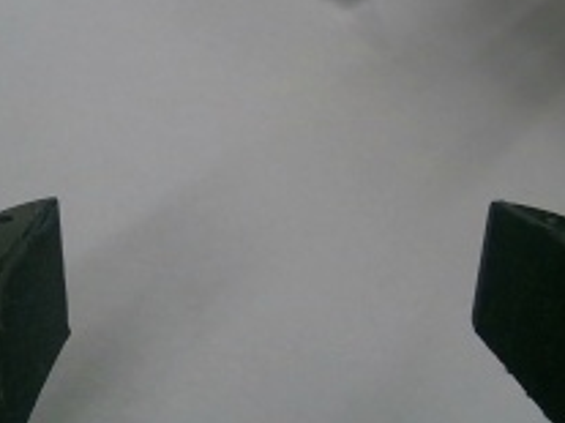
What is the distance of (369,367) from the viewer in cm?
17.3

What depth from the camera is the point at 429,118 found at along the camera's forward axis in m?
0.242

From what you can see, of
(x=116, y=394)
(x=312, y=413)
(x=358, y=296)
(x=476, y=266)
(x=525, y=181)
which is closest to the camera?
(x=116, y=394)

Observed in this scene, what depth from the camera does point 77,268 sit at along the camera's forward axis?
145mm

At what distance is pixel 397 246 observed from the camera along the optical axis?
7.88 inches

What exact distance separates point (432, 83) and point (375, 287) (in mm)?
107

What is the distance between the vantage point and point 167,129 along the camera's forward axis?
0.179m

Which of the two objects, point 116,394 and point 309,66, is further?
point 309,66

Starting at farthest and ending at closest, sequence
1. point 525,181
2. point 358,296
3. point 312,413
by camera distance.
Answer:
point 525,181, point 358,296, point 312,413

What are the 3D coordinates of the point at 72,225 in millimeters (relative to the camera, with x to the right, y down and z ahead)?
(-55, 4, 149)

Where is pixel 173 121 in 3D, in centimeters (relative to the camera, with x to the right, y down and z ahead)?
(-3.4, -2.8, 18.2)

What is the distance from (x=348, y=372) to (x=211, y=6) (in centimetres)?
13.5

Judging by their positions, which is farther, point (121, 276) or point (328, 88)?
point (328, 88)

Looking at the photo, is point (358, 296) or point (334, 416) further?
point (358, 296)

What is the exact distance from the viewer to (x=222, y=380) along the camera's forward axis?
5.87 inches

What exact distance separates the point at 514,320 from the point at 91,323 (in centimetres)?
9.3

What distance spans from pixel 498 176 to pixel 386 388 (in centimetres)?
11.1

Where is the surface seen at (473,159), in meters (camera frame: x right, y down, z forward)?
(0.073, -0.020, 0.242)

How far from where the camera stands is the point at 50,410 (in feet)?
0.413

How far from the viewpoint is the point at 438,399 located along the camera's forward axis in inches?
7.03

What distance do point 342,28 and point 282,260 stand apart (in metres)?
0.114

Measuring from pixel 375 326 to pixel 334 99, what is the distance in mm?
85

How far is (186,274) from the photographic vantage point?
159 millimetres
